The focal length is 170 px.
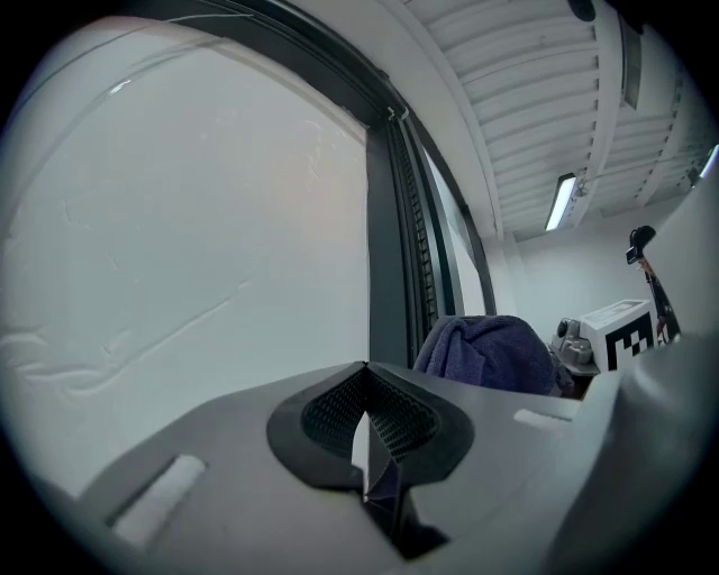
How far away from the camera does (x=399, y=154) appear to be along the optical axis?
0.258m

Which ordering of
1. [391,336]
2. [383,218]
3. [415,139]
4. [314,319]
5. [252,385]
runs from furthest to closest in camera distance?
[415,139] → [383,218] → [391,336] → [314,319] → [252,385]

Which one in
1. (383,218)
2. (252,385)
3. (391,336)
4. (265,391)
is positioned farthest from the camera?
(383,218)

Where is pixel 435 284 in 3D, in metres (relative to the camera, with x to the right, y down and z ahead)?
(0.080, 0.001, 0.178)

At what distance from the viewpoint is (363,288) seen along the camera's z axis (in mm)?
215

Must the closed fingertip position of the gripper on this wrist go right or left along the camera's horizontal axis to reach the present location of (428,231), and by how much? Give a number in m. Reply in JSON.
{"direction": "right", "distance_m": 0.075}

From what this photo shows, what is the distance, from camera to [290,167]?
0.167 m

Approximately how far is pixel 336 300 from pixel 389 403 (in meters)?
0.118

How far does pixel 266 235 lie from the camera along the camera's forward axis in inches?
5.38

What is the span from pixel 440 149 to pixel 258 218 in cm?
160.2

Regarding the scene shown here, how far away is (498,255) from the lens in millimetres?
2282

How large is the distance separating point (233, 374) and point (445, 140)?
5.526 ft

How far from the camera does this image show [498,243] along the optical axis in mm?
2342

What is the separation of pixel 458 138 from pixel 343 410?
169.8cm

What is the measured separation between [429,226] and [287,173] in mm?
186

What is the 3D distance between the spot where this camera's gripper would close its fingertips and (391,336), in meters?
0.080

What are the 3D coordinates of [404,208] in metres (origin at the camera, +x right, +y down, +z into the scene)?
(0.059, -0.105, 0.221)

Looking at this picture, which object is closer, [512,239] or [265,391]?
[265,391]

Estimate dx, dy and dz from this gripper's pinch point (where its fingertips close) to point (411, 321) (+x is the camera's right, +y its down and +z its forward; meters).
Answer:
(0.045, -0.012, 0.067)

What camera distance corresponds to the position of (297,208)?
0.166 meters

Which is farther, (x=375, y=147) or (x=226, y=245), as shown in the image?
(x=375, y=147)

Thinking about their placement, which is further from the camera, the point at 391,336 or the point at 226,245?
the point at 391,336

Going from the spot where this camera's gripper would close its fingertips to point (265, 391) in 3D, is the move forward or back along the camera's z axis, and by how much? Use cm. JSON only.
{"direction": "back", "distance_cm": 4.3}

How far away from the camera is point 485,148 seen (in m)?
1.050

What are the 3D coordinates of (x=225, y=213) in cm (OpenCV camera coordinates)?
(-11.2, -5.7, 11.1)

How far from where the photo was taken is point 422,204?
212 millimetres

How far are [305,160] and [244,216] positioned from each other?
0.401 ft
